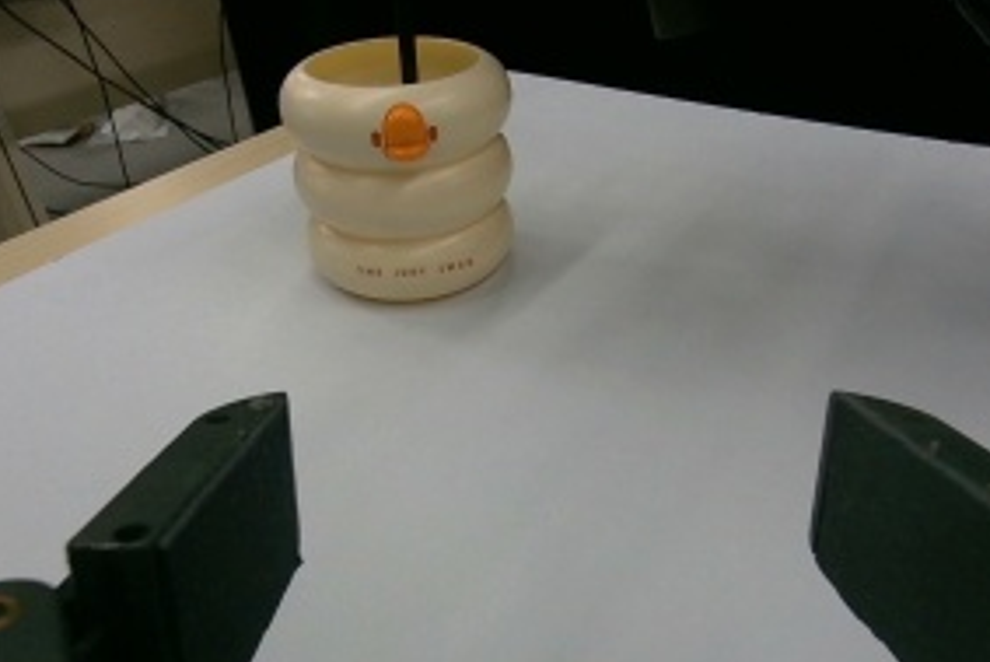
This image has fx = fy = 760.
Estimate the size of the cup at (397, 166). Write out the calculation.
Actual span ~ 12.8 cm
Edges: (392, 41), (404, 300)
Span in the image = sqrt((404 - 392)**2 + (300 - 41)**2) = 259 px
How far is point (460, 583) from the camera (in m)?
0.235
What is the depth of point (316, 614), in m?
0.227
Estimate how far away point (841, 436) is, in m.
0.096
